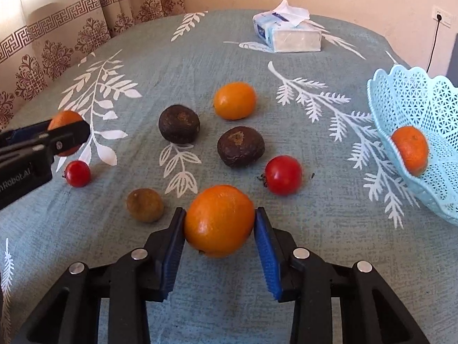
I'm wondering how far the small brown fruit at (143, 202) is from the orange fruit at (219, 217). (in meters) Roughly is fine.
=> Roughly 0.07m.
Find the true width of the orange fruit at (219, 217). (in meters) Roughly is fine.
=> My estimate is 0.04m.
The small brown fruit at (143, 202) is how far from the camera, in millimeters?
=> The depth is 144mm.
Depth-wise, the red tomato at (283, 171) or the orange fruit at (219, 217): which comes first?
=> Looks like the orange fruit.
